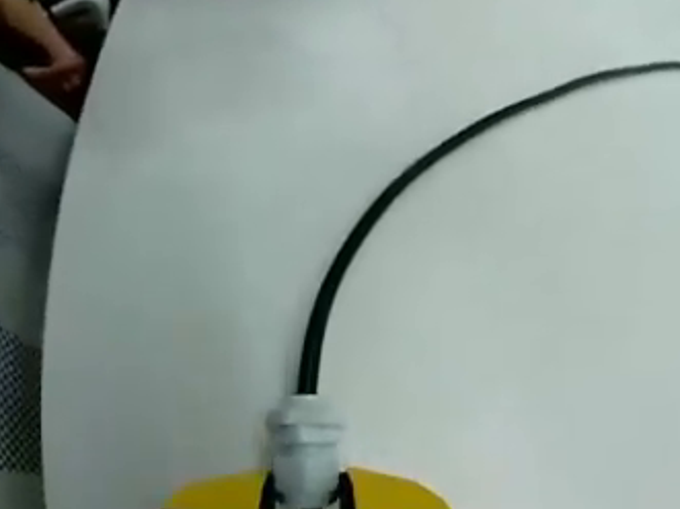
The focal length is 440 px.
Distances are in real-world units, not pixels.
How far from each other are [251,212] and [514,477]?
0.515 feet

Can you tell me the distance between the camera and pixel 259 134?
0.225 m

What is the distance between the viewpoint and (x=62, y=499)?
125mm

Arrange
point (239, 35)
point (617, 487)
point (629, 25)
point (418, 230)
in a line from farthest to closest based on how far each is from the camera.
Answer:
1. point (629, 25)
2. point (239, 35)
3. point (418, 230)
4. point (617, 487)

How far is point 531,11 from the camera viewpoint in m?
0.312

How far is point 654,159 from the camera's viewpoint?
21.7 cm

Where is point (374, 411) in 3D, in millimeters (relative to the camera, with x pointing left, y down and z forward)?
(-13, 56, 148)

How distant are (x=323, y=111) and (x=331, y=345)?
135 millimetres

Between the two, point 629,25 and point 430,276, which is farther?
point 629,25

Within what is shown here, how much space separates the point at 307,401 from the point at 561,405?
0.099 metres

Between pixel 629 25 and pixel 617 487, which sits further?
pixel 629 25

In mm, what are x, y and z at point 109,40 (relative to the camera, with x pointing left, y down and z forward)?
(195, -191, 308)

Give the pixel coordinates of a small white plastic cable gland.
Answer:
(309, 444)

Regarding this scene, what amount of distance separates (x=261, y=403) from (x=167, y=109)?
0.189 m

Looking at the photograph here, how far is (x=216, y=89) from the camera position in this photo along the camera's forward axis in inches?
9.88

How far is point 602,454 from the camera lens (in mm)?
134

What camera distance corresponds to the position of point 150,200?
8.01 inches

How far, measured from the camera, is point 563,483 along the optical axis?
0.425 ft
